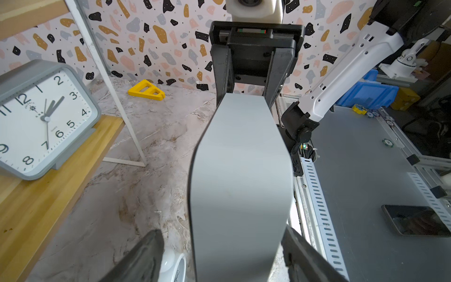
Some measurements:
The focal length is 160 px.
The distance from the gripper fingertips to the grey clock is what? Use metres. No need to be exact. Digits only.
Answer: 0.29
